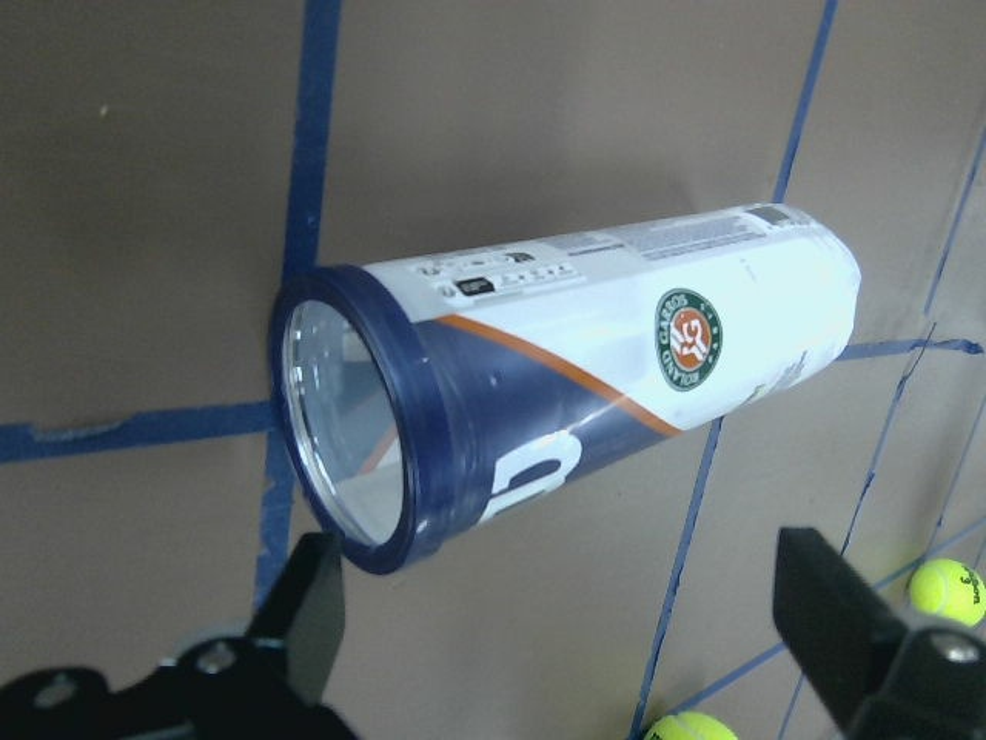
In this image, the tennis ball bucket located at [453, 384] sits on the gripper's left.
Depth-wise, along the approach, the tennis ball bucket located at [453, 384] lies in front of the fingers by 0.008 m.
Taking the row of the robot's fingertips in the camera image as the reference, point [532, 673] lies below it.
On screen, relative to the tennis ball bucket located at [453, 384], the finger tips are lower.
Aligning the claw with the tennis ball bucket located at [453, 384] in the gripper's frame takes 0.023 m to the left and 0.034 m up.
